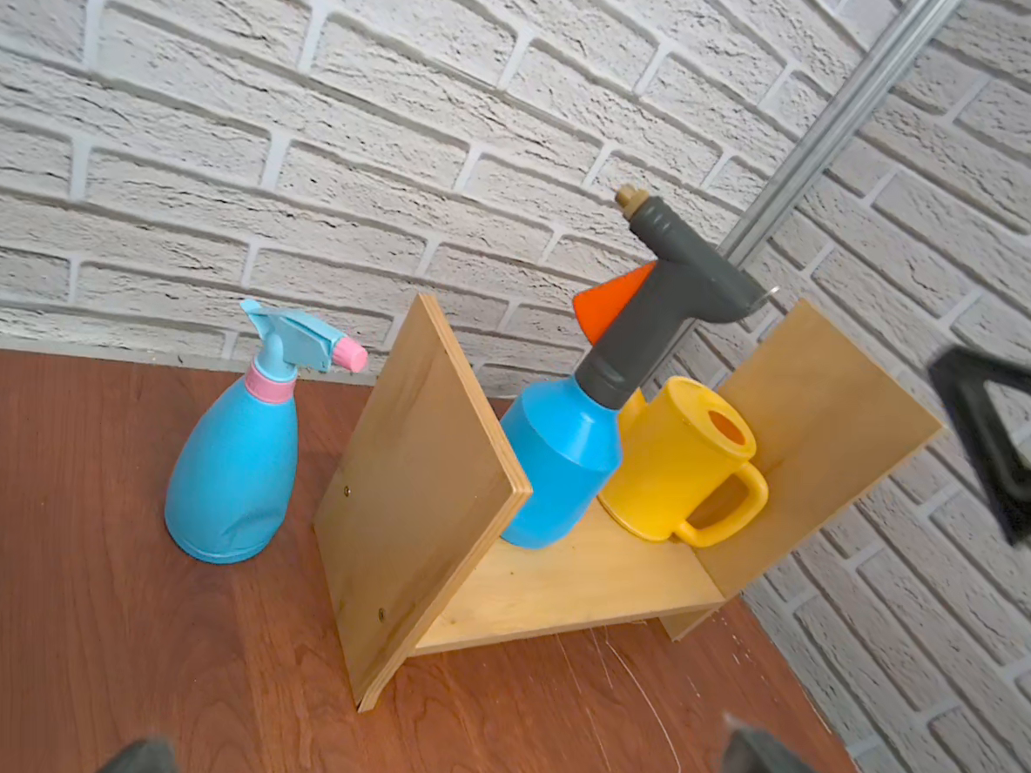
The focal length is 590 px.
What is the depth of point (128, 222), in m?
0.476
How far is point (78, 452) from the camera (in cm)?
44.1
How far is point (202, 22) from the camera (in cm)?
40.5
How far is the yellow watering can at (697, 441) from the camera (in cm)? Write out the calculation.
Physical size ≈ 13.3 cm
Edge pixels: (674, 535), (710, 389)
Size in pixels = √((710 − 674)² + (535 − 389)²) = 150 px
Distance from the camera = focal length × physical size / size in pixels = 590 × 13.3 / 150 = 52.3 cm
